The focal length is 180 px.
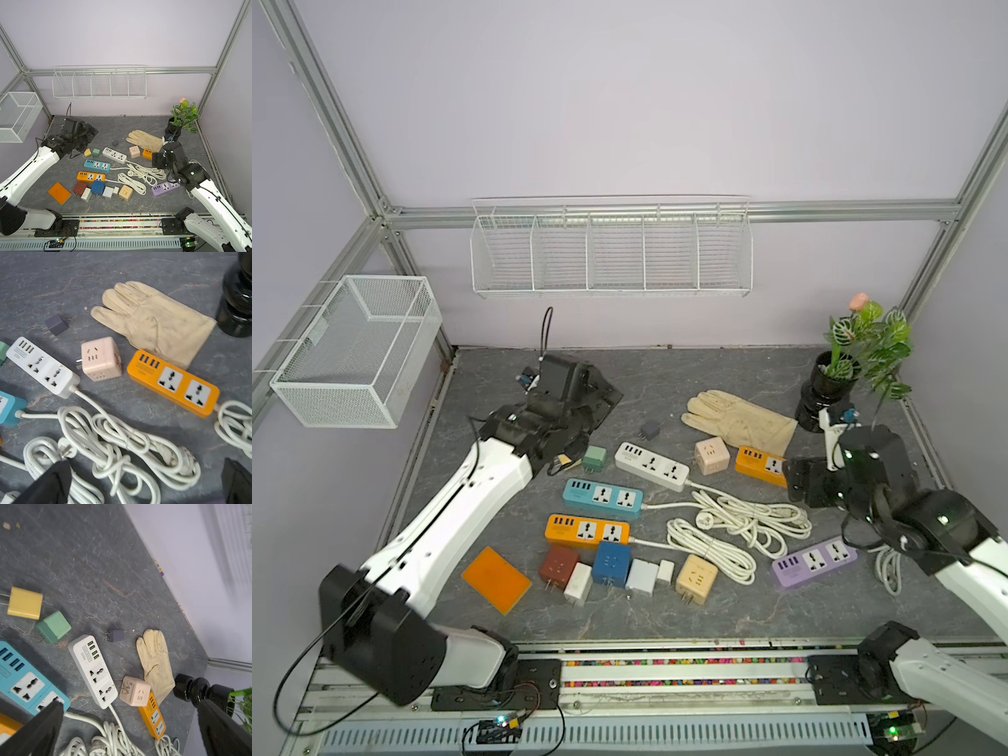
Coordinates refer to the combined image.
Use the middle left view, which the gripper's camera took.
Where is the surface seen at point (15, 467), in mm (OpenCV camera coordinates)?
(-192, 147, 349)

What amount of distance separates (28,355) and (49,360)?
0.050 metres

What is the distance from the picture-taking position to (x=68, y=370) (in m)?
0.352

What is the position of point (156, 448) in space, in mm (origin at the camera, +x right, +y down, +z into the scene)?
(49, 104, 290)

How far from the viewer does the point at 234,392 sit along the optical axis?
310 millimetres

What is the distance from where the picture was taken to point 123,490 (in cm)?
28.9

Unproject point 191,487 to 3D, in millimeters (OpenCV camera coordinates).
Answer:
(103, 158, 281)

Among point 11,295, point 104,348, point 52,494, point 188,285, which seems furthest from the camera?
point 11,295

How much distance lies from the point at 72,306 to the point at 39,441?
0.290 metres

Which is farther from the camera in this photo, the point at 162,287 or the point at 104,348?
the point at 162,287

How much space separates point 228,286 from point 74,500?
397mm

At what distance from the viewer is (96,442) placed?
0.998 ft

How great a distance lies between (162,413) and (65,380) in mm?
183

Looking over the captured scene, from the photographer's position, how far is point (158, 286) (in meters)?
0.424

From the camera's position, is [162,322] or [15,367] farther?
[15,367]

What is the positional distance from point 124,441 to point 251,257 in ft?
0.989

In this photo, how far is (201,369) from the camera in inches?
13.20

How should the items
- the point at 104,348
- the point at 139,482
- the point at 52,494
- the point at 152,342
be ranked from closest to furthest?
the point at 52,494 → the point at 139,482 → the point at 104,348 → the point at 152,342

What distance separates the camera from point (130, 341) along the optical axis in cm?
37.6

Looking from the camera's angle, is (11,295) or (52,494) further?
(11,295)

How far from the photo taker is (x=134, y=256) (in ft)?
1.549

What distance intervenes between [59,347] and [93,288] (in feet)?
0.542

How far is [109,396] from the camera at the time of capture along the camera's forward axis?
0.356 meters
